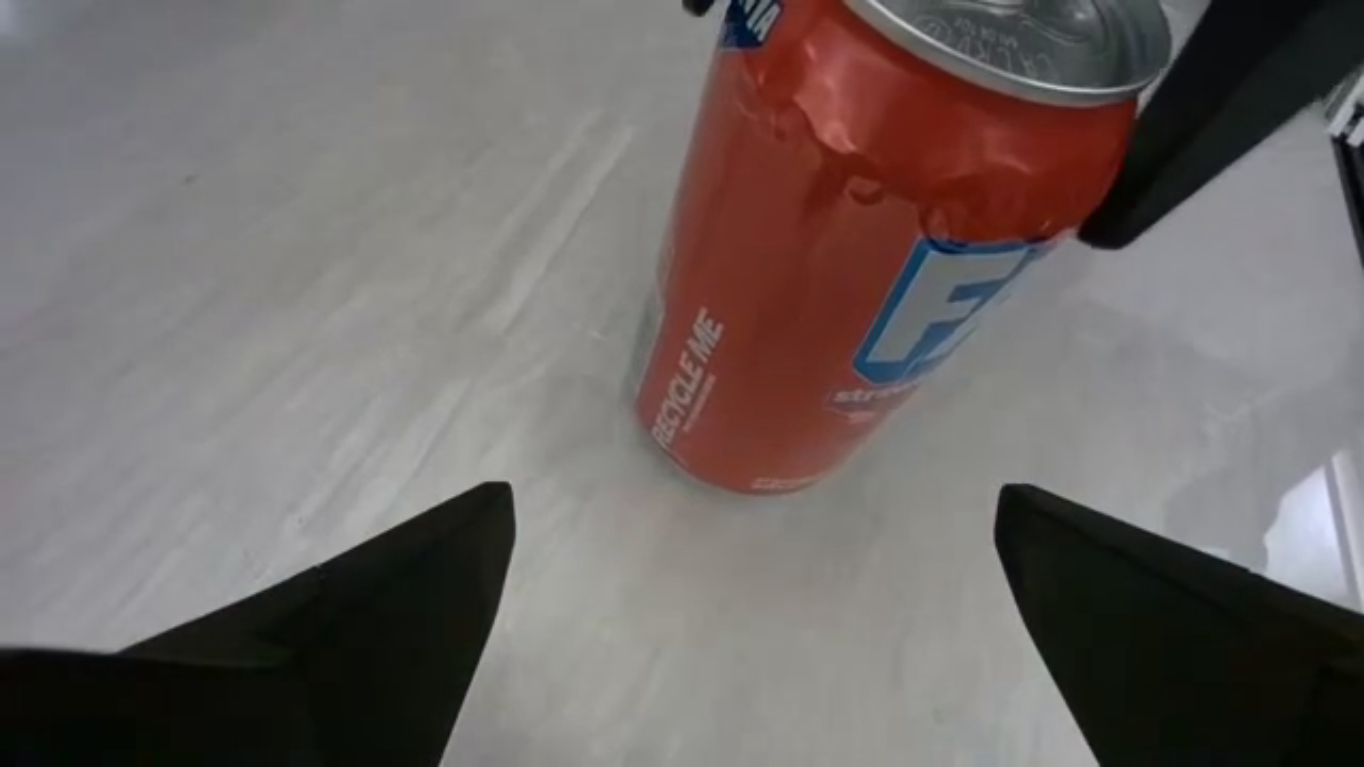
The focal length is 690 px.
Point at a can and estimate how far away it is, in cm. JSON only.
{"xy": [911, 131], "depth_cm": 9.1}
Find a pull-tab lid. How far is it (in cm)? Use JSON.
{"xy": [1053, 52], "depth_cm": 9.0}
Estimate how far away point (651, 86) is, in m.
0.260
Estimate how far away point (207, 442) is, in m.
0.160
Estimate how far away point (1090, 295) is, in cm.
25.3
